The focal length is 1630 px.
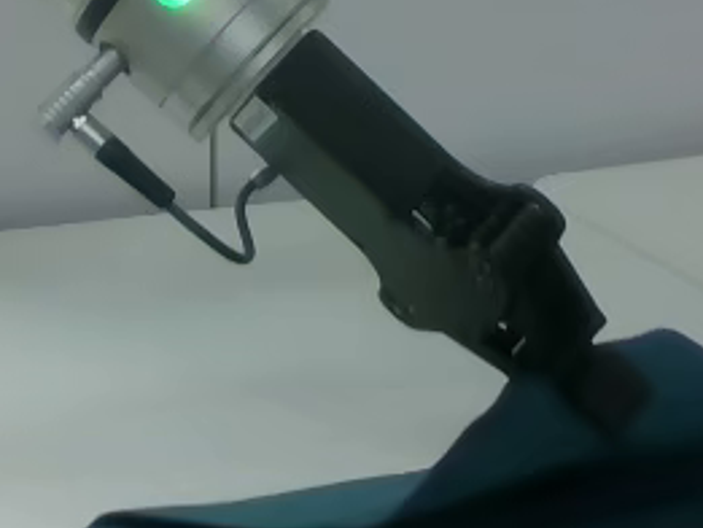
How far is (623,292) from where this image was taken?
790mm

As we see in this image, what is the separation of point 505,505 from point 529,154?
44.4 cm

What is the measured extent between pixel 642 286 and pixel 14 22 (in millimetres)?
346

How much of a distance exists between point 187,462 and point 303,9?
19.0cm

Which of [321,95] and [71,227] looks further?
[71,227]

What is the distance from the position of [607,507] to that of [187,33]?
21.7 cm

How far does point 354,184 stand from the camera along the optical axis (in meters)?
0.516

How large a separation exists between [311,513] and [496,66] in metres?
0.452

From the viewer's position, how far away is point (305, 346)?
717 mm

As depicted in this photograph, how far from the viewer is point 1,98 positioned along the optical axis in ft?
2.806

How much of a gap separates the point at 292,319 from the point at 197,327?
0.044 meters

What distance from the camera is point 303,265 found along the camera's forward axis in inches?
32.05

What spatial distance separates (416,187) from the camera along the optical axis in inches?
20.35

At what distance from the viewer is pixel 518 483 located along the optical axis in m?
0.565

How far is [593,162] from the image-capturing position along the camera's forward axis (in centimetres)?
99.8

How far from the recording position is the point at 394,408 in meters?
0.659

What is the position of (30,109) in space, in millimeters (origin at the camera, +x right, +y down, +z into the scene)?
(-171, -83, 863)

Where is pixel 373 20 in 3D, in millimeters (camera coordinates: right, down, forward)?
(12, -136, 912)

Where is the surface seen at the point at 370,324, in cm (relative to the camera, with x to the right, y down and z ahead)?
(0.9, 2.8, 74.3)
